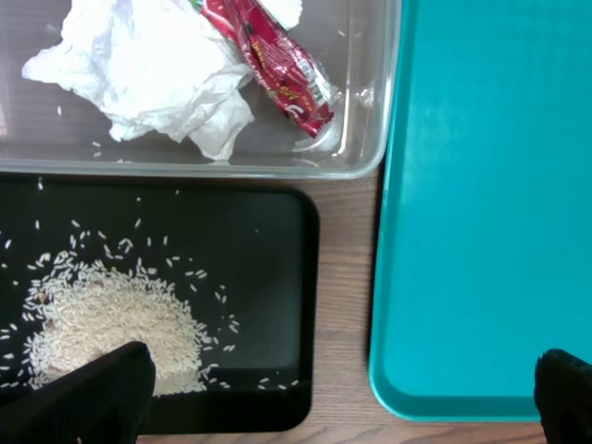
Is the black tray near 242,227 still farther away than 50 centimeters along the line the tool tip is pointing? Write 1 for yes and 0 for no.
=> 0
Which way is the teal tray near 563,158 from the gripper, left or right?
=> Right
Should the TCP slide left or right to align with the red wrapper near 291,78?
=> Left
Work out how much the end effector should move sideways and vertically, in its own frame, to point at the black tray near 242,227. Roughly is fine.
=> Left 8 centimeters, down 7 centimeters
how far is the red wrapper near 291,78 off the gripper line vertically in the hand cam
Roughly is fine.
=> Up 4 centimeters
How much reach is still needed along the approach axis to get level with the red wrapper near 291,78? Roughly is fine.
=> ~21 centimeters
